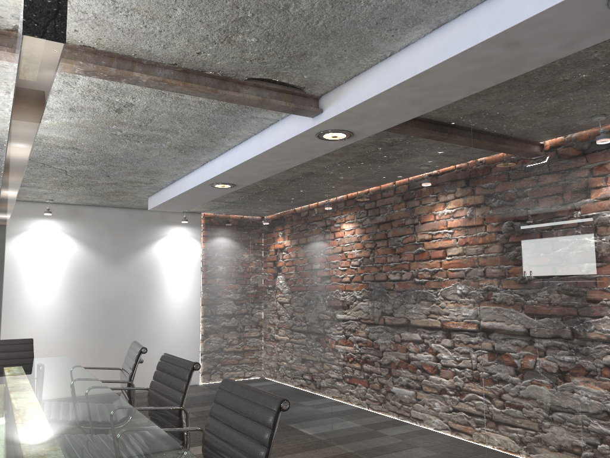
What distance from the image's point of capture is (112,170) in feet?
14.3

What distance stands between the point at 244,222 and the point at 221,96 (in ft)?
10.6

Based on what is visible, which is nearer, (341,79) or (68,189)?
(341,79)

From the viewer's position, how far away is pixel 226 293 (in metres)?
5.98

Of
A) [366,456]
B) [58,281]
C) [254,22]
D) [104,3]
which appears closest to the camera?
[104,3]

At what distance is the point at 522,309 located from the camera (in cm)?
267

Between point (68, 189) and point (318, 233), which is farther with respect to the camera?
point (68, 189)

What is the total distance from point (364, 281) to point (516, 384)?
4.42 ft

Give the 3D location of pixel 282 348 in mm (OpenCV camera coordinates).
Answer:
(-202, 1082, 4785)

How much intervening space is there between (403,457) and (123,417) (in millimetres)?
2069

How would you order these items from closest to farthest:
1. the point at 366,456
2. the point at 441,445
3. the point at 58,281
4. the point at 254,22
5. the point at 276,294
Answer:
the point at 254,22, the point at 441,445, the point at 366,456, the point at 276,294, the point at 58,281

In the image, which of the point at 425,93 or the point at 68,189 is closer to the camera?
the point at 425,93

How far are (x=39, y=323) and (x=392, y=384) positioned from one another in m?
4.12

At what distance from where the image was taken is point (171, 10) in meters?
1.86

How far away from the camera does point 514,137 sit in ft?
9.05

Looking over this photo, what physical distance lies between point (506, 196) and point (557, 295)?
0.58 m

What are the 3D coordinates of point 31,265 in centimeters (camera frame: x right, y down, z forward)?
(-298, 40, 575)

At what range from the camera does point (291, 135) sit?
2.97m

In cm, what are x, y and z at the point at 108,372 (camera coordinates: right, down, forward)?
(-225, 164, 604)

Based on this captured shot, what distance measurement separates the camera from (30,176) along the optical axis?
453 cm

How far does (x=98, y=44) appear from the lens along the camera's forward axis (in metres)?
2.12

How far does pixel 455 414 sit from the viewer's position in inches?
118

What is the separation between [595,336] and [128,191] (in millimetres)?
4326
